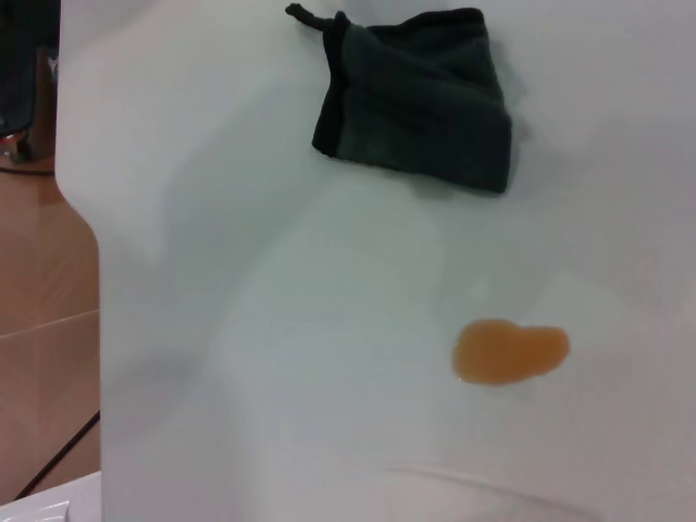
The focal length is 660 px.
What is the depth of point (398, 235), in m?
0.326
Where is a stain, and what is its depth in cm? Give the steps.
Pixel: (511, 350)
Edges: (452, 352), (568, 352)
Size in the image = 568 - 452 = 116 px
Physical size ≈ 5.0 cm
Distance from the camera = focal length · physical size / size in the image = 660 · 5.0 / 116 = 28.4 cm
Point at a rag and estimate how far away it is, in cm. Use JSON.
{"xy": [419, 98], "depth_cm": 33.5}
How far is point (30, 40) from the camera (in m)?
1.341
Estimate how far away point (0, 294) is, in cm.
130.4
